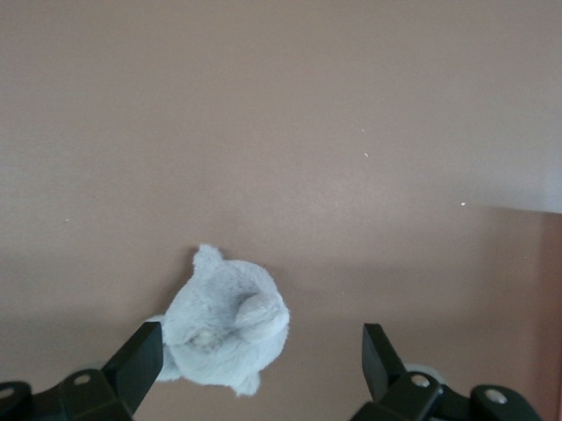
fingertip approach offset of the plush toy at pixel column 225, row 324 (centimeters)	6
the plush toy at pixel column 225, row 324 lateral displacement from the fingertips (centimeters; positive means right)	-3
